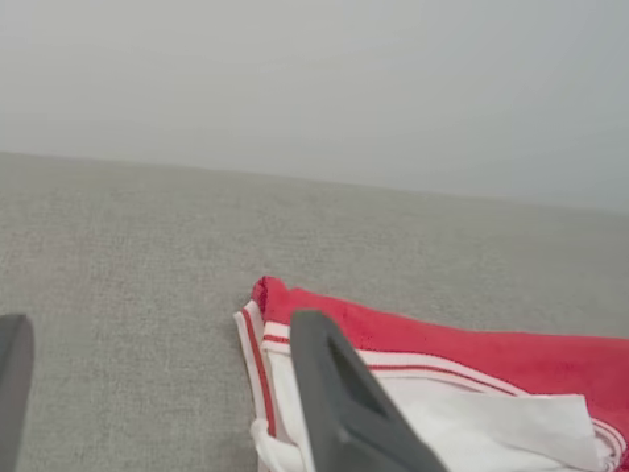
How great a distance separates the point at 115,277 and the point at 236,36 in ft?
1.08

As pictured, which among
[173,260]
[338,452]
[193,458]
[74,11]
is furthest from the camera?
[74,11]

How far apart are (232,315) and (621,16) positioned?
0.53 m

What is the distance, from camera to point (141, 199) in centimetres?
40.4

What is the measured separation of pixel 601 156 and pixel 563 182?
0.04 m

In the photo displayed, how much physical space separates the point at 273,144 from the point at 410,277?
12.76 inches

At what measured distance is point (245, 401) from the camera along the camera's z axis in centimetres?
28.7

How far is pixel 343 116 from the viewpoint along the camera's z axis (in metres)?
0.66

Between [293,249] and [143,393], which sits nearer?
[143,393]

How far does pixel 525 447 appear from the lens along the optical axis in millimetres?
271

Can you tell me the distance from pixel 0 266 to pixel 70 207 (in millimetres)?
71

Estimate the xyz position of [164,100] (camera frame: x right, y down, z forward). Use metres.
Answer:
(-0.145, -0.131, 0.612)

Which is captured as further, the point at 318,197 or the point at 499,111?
the point at 499,111

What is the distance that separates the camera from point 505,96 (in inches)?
27.26

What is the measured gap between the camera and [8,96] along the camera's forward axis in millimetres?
574

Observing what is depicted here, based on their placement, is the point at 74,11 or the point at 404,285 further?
the point at 74,11

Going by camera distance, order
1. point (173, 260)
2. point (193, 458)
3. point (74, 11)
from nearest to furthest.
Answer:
point (193, 458) < point (173, 260) < point (74, 11)

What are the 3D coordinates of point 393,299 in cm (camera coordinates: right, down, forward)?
(3.9, 3.3, 35.8)

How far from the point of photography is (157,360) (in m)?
0.29

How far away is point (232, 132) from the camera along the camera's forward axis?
647 mm

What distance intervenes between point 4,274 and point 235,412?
0.15 metres

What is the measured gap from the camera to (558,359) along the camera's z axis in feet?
1.10

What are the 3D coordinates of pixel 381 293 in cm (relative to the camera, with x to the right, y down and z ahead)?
(3.3, 3.0, 36.0)
